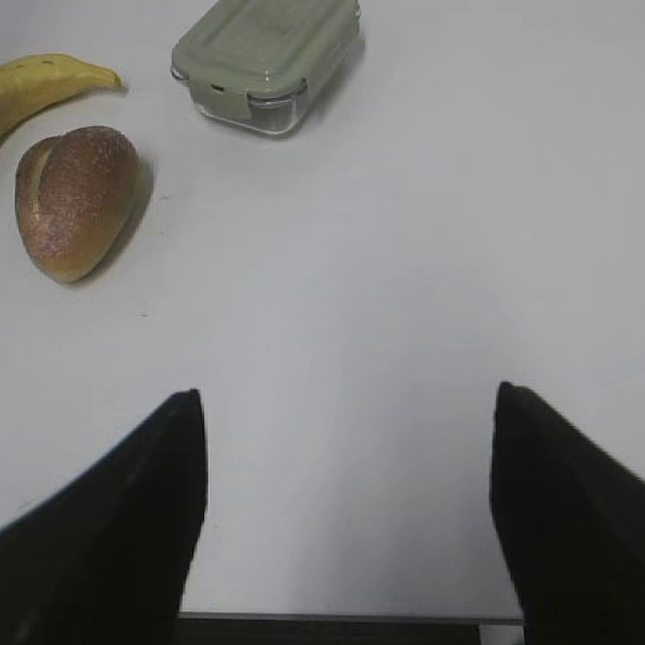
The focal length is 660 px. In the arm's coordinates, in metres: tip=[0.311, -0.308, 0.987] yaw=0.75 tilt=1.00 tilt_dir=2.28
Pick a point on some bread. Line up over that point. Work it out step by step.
Bread: pixel (75, 199)
Spot straight below the gripper: (312, 613)
Gap right in the picture ≈ -0.139 m
Gap up in the picture ≈ 0.214 m
Picture right, in the arm's axes = (cos(yaw), sin(yaw)) = (cos(0.75), sin(0.75)) = (0.732, 0.682)
Picture up, in the arm's axes = (-sin(yaw), cos(yaw)) = (-0.682, 0.732)
Move = gap right * picture right + gap up * picture up = -0.139 * (0.732, 0.682) + 0.214 * (-0.682, 0.732) = (-0.248, 0.062) m
New position = tip + move = (0.311, -0.308) + (-0.248, 0.062) = (0.063, -0.246) m
Length of the move = sqrt((-0.248)^2 + 0.062^2) = 0.256 m
Lined up already (within 0.02 m)? 0.256 >= 0.02, so no
